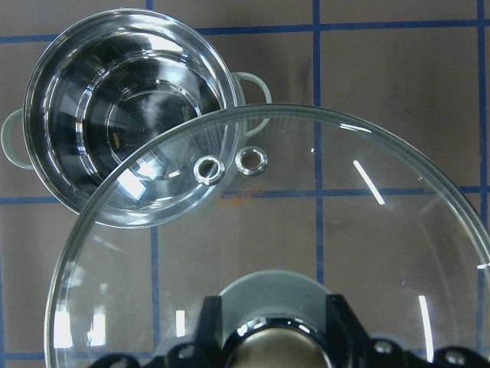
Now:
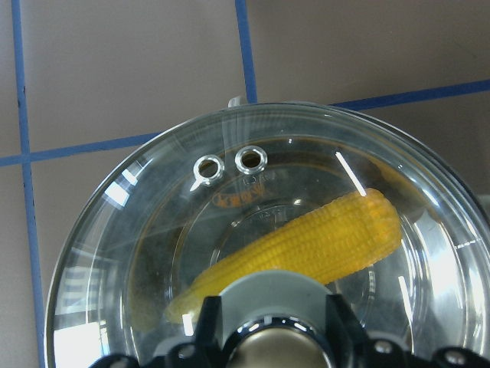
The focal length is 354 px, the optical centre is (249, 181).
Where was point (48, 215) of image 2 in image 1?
[2, 81]
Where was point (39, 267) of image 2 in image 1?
out of view
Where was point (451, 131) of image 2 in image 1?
[271, 54]
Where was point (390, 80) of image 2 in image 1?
[238, 17]
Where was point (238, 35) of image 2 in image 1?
out of view
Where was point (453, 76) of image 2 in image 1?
[277, 19]
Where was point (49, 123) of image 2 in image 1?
[6, 17]
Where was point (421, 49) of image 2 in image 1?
out of view
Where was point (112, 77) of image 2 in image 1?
out of view
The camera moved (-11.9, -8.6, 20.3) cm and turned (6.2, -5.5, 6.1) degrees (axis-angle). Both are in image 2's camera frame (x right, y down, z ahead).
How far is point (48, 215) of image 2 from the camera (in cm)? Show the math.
Same point in image 1: (2, 81)
Lens distortion: small
Corrected for the turn = (2, 81) rotated by (-6.2, 5.5, -6.1) degrees = (47, 149)
Disparity in y = 149 − 215 = -66 px
Pixels from centre = 149 − 181 = -32 px
Depth = (focal length × move down − pixels from centre × move ahead) ÷ disparity = (354 × (-8.6) − (-32) × 20.3) ÷ (-66) = (-3044.4 − (-649.6)) ÷ (-66) = -2394.8 ÷ (-66) = 36.3 cm
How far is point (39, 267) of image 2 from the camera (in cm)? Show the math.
Same point in image 1: out of view, so can't triangulate
Depth ≈ 35.9 cm
